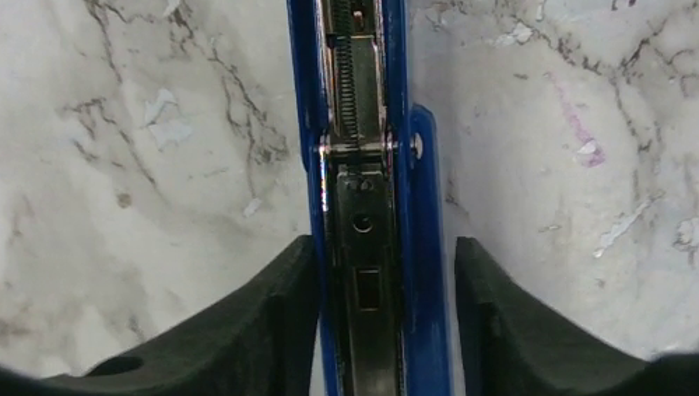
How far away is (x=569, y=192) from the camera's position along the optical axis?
150mm

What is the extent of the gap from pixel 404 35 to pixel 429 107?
2.0 cm

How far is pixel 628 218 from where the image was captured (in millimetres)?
149

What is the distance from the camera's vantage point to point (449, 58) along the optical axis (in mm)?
146

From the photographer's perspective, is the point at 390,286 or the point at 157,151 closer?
the point at 390,286

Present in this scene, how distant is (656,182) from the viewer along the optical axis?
0.145 m

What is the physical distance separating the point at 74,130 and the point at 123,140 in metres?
0.014

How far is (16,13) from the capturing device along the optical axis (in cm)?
16.1

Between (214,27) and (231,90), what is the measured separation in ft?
0.052

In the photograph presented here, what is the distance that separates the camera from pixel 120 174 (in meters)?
0.169

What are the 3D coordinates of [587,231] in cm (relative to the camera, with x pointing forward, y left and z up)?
(15.1, -6.2, -0.9)

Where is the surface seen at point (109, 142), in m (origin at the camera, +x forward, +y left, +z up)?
(0.167, 0.063, 0.015)

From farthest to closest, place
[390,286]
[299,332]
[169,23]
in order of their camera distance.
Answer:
[169,23], [390,286], [299,332]

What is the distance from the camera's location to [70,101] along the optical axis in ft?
0.543

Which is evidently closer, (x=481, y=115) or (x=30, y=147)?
(x=481, y=115)

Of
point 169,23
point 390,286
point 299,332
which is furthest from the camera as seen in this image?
point 169,23

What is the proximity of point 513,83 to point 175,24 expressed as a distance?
8.6 centimetres

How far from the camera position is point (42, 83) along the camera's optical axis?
0.165 metres

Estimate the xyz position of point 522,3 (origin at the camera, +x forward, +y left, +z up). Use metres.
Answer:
(0.139, -0.041, 0.046)

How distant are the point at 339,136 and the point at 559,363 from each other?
6.9cm

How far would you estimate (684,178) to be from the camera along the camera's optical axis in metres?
0.144

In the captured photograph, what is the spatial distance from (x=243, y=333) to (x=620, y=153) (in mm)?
104

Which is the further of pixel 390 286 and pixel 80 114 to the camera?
pixel 80 114
